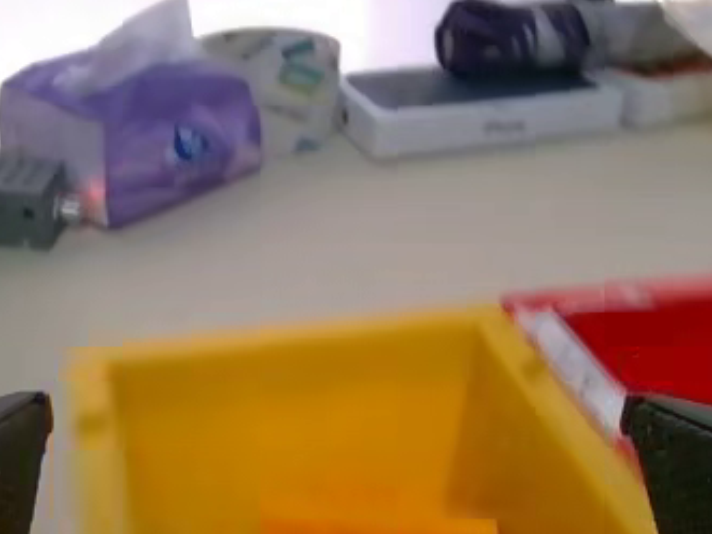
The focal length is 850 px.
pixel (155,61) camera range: 46 cm
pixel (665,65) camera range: 62 cm
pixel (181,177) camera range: 45 cm
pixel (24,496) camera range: 9 cm
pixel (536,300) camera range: 25 cm
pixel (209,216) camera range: 45 cm
